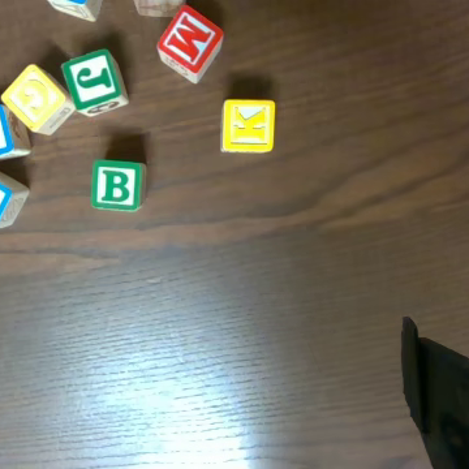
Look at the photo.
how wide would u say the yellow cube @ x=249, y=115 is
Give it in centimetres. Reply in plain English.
Measured across, the yellow cube @ x=249, y=115 comes to 3.1 cm.
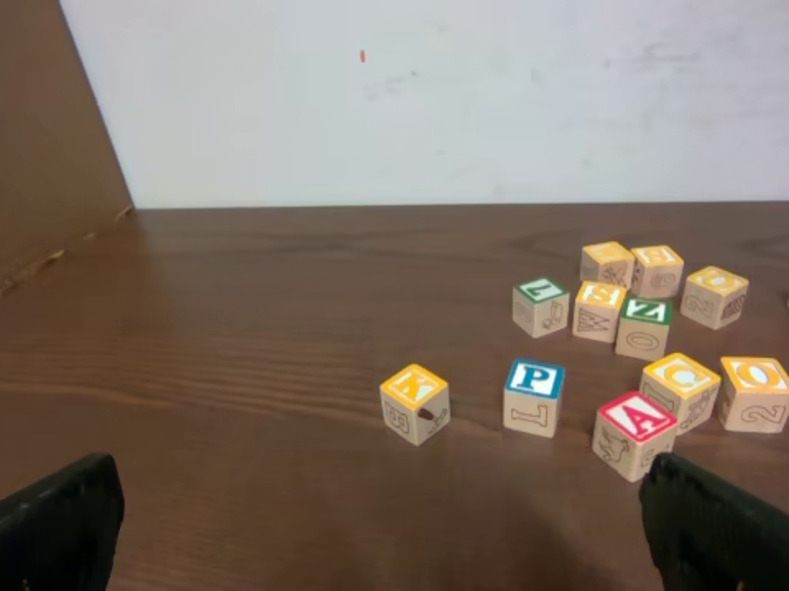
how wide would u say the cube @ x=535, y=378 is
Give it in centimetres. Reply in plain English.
Measured across, the cube @ x=535, y=378 comes to 2.9 cm.
